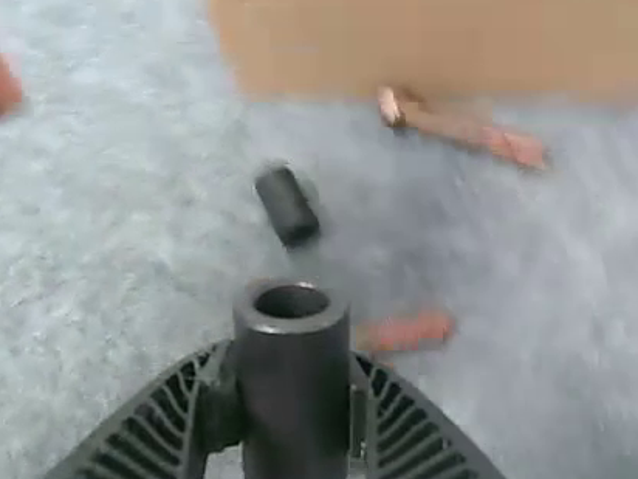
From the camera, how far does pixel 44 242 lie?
31.6 cm

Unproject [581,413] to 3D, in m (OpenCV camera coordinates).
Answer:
(0.091, 0.060, 0.239)

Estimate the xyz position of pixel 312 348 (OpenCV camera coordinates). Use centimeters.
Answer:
(-0.1, 1.8, 11.4)

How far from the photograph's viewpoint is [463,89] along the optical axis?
313 mm

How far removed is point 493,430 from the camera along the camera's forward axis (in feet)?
0.788

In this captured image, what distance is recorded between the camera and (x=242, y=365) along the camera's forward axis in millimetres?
119

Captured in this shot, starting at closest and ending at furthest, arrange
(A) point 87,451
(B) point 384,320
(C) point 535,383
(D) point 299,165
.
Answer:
1. (A) point 87,451
2. (C) point 535,383
3. (B) point 384,320
4. (D) point 299,165

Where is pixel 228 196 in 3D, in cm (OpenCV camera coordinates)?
(-4.1, -1.9, 31.4)

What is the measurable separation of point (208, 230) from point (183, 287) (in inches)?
1.14

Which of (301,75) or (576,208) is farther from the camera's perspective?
(301,75)

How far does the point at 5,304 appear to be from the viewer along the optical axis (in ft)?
0.985

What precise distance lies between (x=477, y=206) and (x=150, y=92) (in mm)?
177

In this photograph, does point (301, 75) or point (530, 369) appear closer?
point (530, 369)

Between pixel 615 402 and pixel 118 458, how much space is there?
0.195 meters

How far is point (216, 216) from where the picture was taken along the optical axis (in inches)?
12.17

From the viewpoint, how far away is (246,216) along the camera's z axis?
30.7cm

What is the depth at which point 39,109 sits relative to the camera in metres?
0.364

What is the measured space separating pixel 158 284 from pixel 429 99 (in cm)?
14.8

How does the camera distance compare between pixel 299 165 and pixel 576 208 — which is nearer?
pixel 576 208

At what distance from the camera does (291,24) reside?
0.988ft

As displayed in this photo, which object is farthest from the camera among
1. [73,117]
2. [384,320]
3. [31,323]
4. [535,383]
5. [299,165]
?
[73,117]

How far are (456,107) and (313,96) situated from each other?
68 millimetres

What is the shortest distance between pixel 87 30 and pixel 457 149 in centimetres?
22.2
